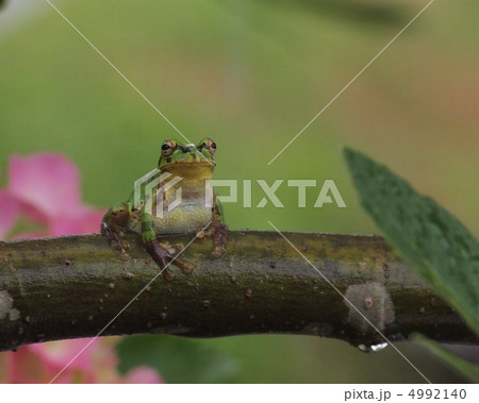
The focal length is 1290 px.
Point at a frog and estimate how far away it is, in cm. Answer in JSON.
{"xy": [178, 218], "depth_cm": 21.3}
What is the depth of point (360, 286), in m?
0.17
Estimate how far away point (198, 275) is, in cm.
16.6
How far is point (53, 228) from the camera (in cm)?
20.2
